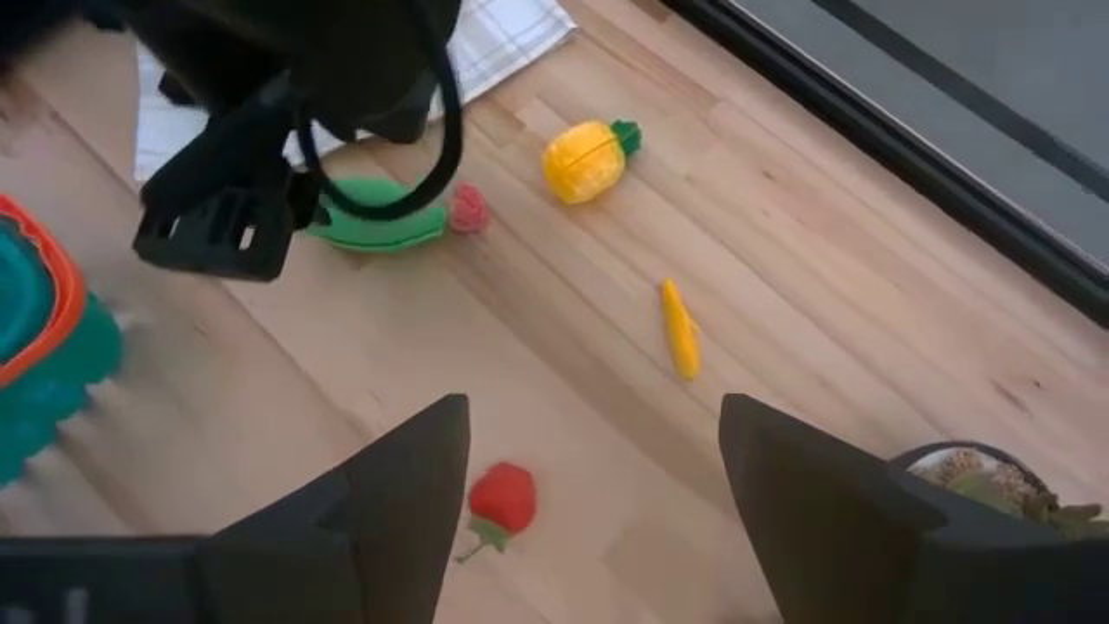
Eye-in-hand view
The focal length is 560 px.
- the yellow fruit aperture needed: 4.4 cm
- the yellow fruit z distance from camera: 36.4 cm
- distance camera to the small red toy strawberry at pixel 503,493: 32.2 cm
